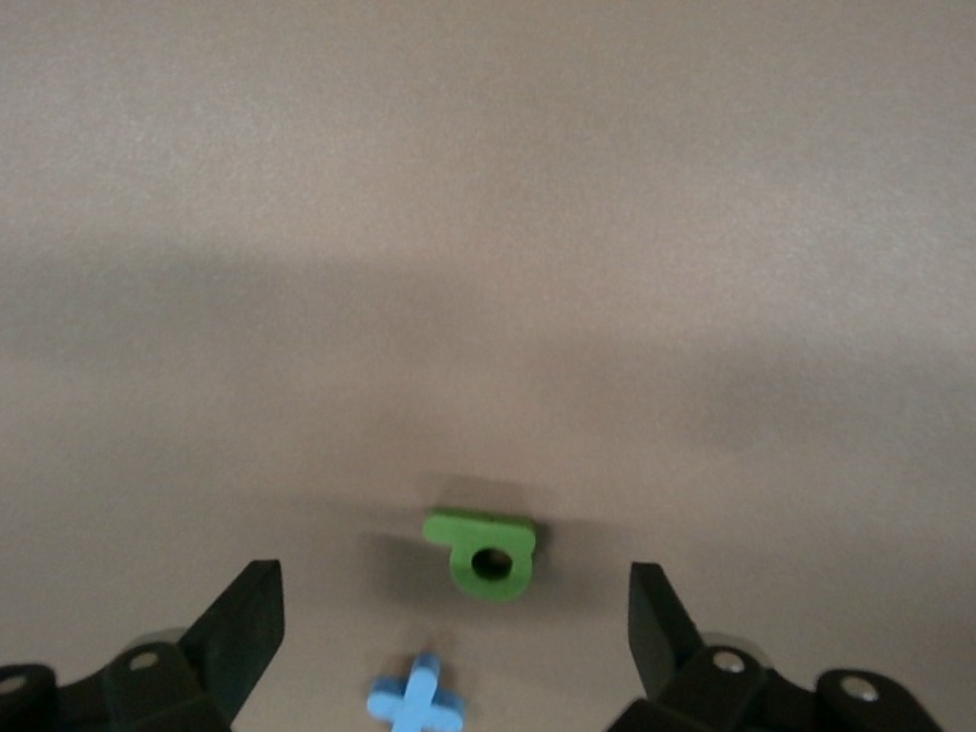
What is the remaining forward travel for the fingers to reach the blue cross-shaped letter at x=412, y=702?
0.9 centimeters.

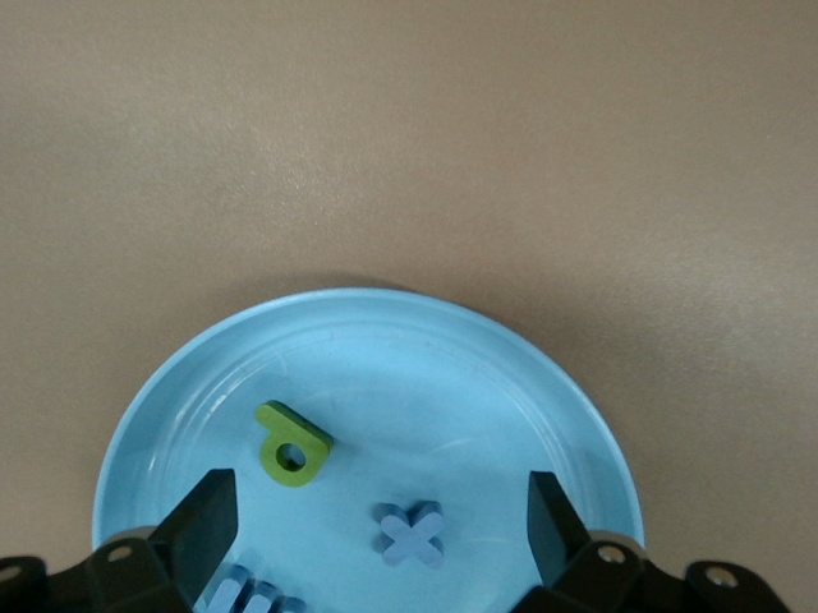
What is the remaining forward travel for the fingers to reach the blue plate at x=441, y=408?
2.9 centimeters.

